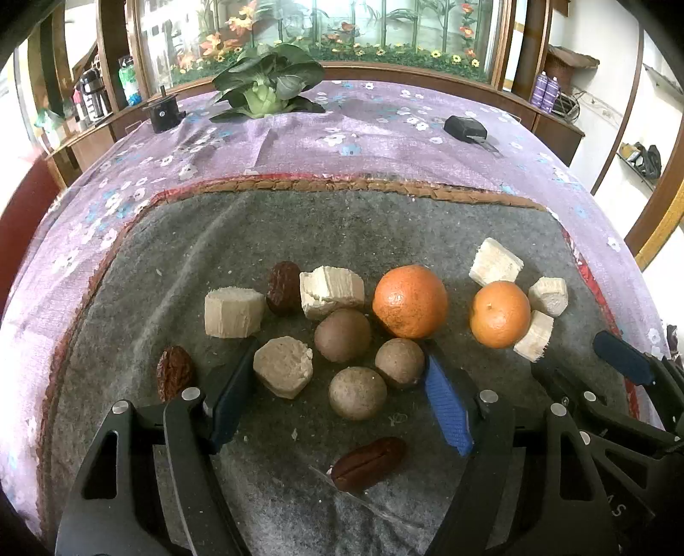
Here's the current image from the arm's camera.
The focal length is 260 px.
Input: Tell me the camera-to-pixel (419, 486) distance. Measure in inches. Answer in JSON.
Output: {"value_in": 3.1}
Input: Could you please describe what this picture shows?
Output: A wide-angle view from above a black gripper shows a table with assorted small food-like items and pale wooden-looking chunks laid out on a dark cloth, with a leafy plant and a glass panel behind them.
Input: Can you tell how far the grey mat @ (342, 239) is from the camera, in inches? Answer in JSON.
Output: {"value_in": 6.3}
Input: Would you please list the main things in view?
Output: Orange fruits, brown balls, pale chunks, dark brown wrinkled oval items, grey mat, purple flowered cloth, leafy green plant, small black objects, black gripper, purple bottles.
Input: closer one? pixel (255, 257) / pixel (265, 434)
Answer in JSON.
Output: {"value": "pixel (265, 434)"}
